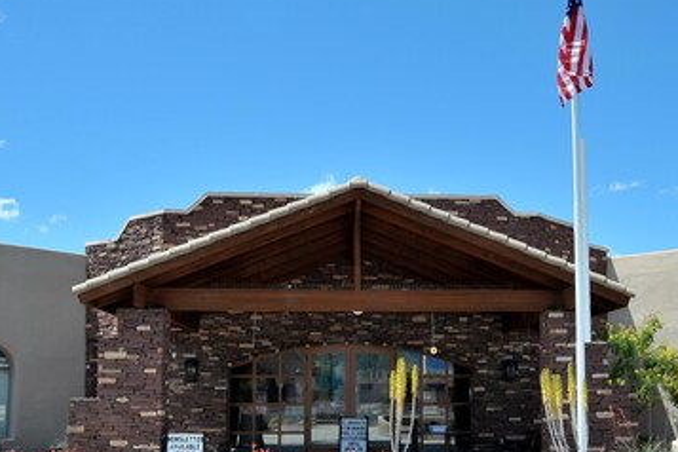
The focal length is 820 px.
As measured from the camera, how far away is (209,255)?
1293 cm

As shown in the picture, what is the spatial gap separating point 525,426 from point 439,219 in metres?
6.15

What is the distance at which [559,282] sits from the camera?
1288 cm

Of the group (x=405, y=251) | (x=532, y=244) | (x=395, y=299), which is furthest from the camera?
(x=532, y=244)

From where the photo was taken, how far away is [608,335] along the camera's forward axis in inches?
605

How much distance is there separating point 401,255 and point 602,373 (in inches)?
182

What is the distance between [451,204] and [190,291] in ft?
23.7

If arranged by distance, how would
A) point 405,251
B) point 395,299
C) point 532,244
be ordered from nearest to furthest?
1. point 395,299
2. point 405,251
3. point 532,244

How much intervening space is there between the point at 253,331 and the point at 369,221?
427 cm

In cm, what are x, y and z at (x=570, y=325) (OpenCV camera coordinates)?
(370, 159, 1287)

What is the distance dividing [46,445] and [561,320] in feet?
40.9

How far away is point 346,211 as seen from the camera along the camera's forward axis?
13482mm

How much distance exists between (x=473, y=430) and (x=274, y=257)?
5.59m

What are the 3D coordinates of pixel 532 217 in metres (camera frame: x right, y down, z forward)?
(4.31, -0.18, 18.16)

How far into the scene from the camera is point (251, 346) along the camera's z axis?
1709 centimetres

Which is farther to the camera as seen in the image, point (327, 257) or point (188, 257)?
point (327, 257)

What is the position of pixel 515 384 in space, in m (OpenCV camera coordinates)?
(3.67, 3.29, 16.74)

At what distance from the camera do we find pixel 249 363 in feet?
56.4

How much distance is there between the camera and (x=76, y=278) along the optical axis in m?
20.2

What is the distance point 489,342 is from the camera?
17003mm

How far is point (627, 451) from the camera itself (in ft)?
39.5

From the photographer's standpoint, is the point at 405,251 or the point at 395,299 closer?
the point at 395,299

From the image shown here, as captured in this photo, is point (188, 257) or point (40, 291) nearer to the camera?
point (188, 257)
